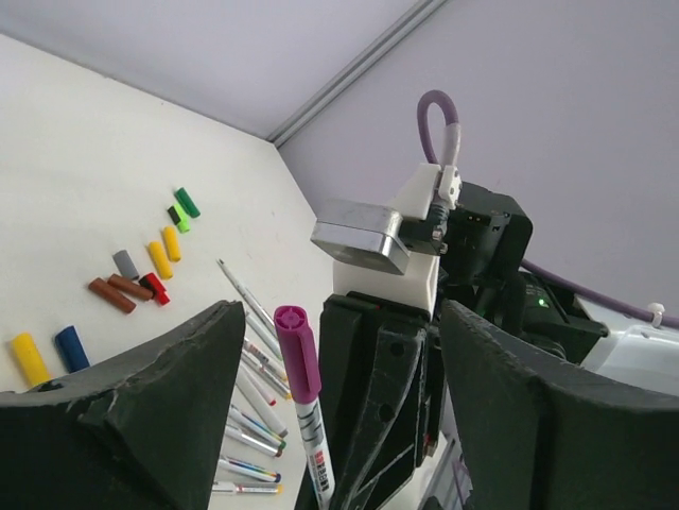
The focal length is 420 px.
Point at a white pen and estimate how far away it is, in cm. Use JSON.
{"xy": [256, 445], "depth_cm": 40.2}
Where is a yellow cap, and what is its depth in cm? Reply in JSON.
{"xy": [27, 353], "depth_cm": 28.1}
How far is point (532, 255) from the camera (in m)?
0.732
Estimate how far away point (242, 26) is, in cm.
63.2
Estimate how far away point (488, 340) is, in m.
0.102
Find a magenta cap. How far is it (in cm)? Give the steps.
Position in the image: (295, 335)
Edge pixels: (283, 357), (315, 349)
Size in the image = √((315 − 283)² + (357 − 349)²) = 33 px
Actual size ≈ 1.1 cm
Depth = focal length × actual size / size in the image = 420 × 1.1 / 33 = 14.0 cm
